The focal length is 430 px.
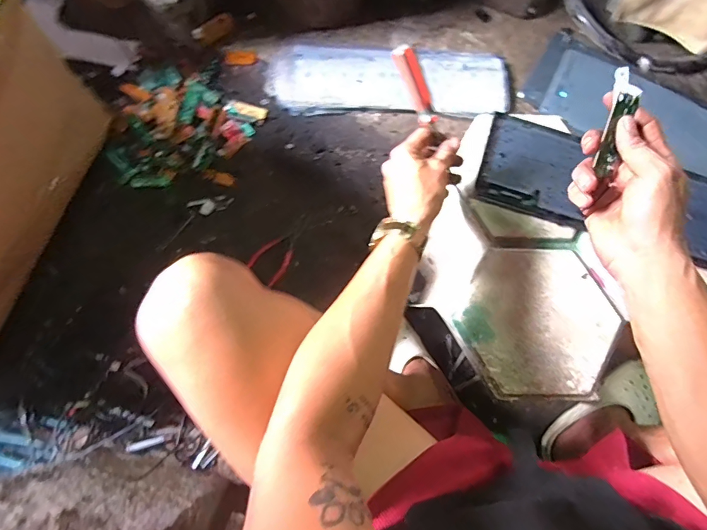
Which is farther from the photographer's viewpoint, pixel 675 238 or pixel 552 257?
pixel 552 257

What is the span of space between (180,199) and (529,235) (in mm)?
622

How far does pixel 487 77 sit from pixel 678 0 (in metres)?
0.369

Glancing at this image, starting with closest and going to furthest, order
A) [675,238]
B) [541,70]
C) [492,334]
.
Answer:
[675,238], [492,334], [541,70]

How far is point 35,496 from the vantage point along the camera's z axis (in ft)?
1.554

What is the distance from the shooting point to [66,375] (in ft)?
2.339

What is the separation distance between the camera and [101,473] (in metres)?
0.578

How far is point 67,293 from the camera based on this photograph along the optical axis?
0.734 metres

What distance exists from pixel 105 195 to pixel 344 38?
54.9 cm

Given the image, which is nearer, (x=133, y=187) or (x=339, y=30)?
(x=133, y=187)

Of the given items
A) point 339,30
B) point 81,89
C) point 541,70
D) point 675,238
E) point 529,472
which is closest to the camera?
point 675,238

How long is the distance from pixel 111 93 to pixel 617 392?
105.4 cm

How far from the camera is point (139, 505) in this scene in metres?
0.519

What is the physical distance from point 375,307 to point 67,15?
0.872 metres

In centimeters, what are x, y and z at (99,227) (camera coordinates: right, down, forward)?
(-42.9, -6.4, 75.9)

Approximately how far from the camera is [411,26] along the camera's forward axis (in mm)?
900

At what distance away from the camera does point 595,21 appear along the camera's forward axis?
87.9 centimetres

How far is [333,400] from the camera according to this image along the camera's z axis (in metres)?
0.325

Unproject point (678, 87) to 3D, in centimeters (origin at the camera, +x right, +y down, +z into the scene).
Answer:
(69.6, -38.0, 87.3)

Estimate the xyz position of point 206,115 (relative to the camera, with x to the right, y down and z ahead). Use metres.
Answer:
(-0.280, -0.288, 0.844)

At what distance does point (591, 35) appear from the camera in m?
0.889

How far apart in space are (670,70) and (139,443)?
122.2cm

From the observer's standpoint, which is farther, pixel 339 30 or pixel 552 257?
pixel 339 30
